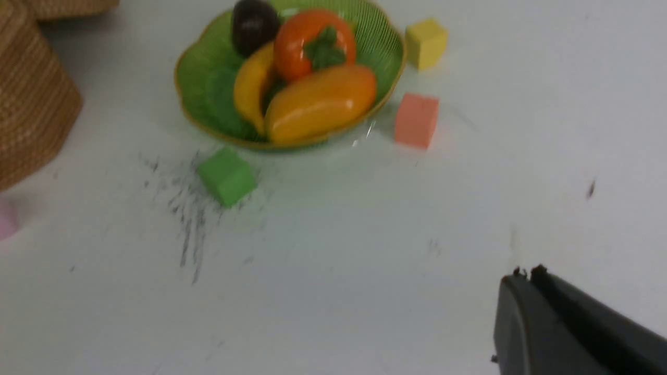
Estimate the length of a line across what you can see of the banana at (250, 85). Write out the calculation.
True size ≈ 3.6 cm
Endpoints: (234, 83), (268, 89)
Size in the image = sqrt((268 - 234)^2 + (89 - 83)^2) = 35 px
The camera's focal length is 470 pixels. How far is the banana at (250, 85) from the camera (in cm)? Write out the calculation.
Depth = focal length * true size / size in the image = 470 * 3.6 / 35 = 48.3 cm
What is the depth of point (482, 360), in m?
0.346
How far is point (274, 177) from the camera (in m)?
0.472
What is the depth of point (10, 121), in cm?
45.6
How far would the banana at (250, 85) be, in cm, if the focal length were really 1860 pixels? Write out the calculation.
Depth = focal length * true size / size in the image = 1860 * 3.6 / 35 = 191.3 cm
